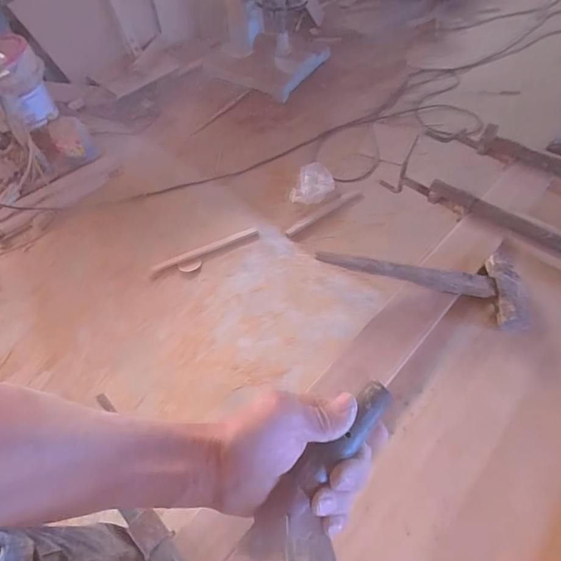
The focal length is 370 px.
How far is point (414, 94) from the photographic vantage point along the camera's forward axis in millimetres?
2362

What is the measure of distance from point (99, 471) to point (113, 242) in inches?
64.90

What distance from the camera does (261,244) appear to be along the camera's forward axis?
161.0 cm

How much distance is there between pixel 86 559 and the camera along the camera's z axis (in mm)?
630

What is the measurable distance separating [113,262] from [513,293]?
1548mm

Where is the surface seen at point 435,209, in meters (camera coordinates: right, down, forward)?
(0.711, -0.327, 1.708)

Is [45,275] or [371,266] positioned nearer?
[371,266]

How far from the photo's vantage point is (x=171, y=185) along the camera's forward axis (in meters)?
1.971

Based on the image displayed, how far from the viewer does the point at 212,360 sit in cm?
128.6

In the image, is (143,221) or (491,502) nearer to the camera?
(491,502)

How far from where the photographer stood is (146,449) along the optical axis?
266 millimetres

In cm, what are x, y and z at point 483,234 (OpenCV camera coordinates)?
(37.2, -8.4, 68.1)

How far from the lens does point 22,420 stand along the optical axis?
256mm

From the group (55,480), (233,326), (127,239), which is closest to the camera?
(55,480)

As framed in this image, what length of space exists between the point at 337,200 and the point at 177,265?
0.857m

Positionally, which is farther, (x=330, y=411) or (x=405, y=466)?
(x=405, y=466)

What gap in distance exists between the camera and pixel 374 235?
171.5 cm

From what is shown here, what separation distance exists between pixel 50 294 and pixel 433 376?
1.531m

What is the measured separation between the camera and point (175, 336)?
4.422 feet

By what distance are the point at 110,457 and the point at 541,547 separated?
0.469m

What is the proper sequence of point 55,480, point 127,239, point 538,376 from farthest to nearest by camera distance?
point 127,239 → point 538,376 → point 55,480

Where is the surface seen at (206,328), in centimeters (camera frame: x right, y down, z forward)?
(-27.3, 17.9, 137.0)

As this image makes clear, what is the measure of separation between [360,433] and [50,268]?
169.8 cm
